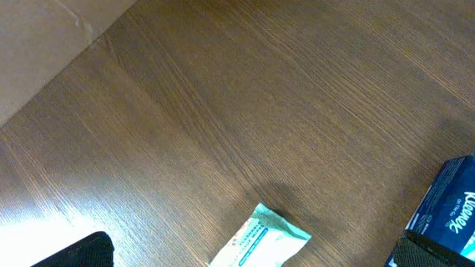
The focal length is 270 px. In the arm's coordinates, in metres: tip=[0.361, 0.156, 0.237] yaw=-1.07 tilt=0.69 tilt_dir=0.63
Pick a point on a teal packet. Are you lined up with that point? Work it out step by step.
Teal packet: at (268, 240)
Going straight down, the gripper lands at: (284, 224)
Gap right in the picture ≈ -0.017 m
Gap up in the picture ≈ -0.017 m
Picture right, in the arm's axes = (cos(yaw), sin(yaw)) = (cos(-1.07), sin(-1.07)) = (0.480, -0.877)
Picture up, in the arm's axes = (-sin(yaw), cos(yaw)) = (0.877, 0.480)
Move = gap right × picture right + gap up × picture up = -0.017 × (0.480, -0.877) + (-0.017) × (0.877, 0.480) = (-0.023, 0.007) m
Goal = tip + move = (0.361, 0.156) + (-0.023, 0.007) = (0.338, 0.163) m
Length of the move = √((-0.023)² + 0.007²) = 0.024 m
Lined up (within 0.02 m)? 0.024 ≥ 0.02, so no
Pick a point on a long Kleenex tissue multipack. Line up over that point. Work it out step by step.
Long Kleenex tissue multipack: at (472, 215)
Going straight down, the gripper lands at: (284, 224)
Gap right in the picture ≈ 0.182 m
Gap up in the picture ≈ 0.010 m
Picture right, in the arm's axes = (cos(yaw), sin(yaw)) = (cos(-1.07), sin(-1.07)) = (0.480, -0.877)
Picture up, in the arm's axes = (-sin(yaw), cos(yaw)) = (0.877, 0.480)
Move = gap right × picture right + gap up × picture up = 0.182 × (0.480, -0.877) + 0.010 × (0.877, 0.480) = (0.096, -0.155) m
Goal = tip + move = (0.361, 0.156) + (0.096, -0.155) = (0.457, 0.001) m
Length of the move = √(0.096² + (-0.155)²) = 0.182 m
Lined up before moving (within 0.02 m)? 0.182 ≥ 0.02, so no
